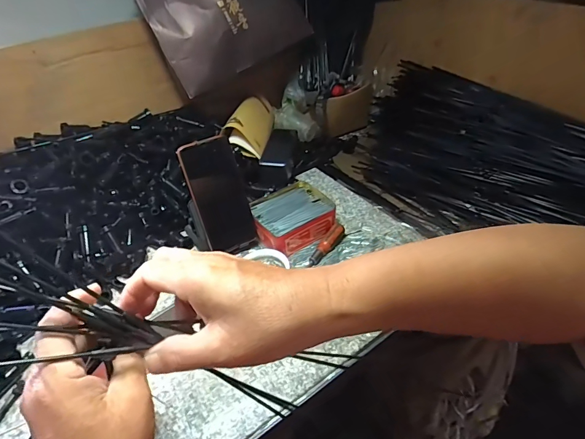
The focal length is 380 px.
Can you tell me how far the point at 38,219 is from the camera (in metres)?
0.593

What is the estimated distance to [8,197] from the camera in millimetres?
597

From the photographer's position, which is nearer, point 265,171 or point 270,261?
point 270,261

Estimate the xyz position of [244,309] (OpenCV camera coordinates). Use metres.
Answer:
(-0.027, 0.051, 0.215)

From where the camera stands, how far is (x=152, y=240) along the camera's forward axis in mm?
637

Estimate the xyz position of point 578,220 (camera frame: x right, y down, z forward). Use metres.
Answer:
(0.453, 0.001, 0.603)

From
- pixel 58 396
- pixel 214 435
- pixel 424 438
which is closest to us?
pixel 58 396

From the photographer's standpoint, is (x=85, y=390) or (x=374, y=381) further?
(x=374, y=381)

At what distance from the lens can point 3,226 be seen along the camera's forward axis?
569mm

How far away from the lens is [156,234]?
0.637m

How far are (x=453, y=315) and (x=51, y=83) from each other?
0.728m

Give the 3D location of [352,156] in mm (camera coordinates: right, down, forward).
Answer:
(136, -143, 867)

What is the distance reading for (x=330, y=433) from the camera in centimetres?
55.5

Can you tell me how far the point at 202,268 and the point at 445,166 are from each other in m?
0.594

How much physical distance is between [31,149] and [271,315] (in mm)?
670

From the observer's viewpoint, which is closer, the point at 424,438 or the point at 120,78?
the point at 120,78

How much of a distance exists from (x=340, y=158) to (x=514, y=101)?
1.144 feet

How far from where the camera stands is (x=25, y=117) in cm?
66.4

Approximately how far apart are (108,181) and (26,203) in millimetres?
122

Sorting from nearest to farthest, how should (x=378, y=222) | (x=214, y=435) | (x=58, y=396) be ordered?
(x=58, y=396)
(x=214, y=435)
(x=378, y=222)

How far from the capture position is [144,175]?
681 millimetres

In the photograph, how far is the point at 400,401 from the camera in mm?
922

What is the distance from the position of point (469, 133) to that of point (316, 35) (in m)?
0.397
